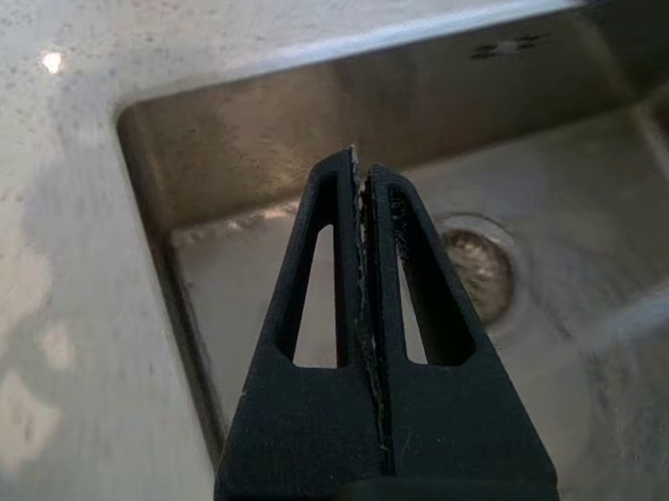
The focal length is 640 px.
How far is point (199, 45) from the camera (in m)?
0.36
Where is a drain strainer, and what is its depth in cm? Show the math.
Position in the image: (474, 237)
Edge pixels: (462, 215), (510, 308)
Apparent size = √((510 − 462)² + (308 − 215)²) = 105 px
Actual size ≈ 9.0 cm
Depth = focal length × actual size ÷ apparent size = 640 × 9.0 ÷ 105 = 54.9 cm
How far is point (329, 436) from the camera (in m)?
0.08
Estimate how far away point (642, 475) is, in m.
0.51
